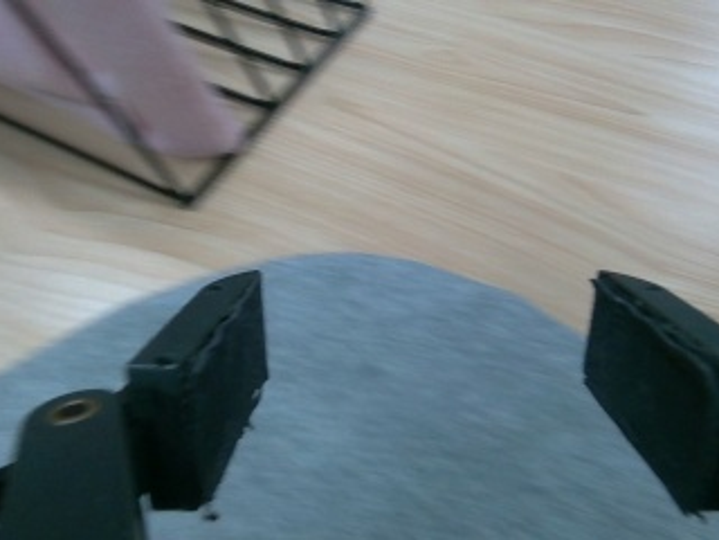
how far away is point (x=342, y=471) from the camera in this shot
Options: 146 mm | 288 mm
146 mm
So how far away from us is point (x=441, y=66) in this picture?
Options: 249 mm | 350 mm
249 mm
Need depth of point (x=322, y=106) from the camera.
Options: 359 mm | 153 mm | 100 mm | 235 mm
235 mm
Does point (x=549, y=514) lie beyond 200 mm of the camera?
Options: Yes | No
No
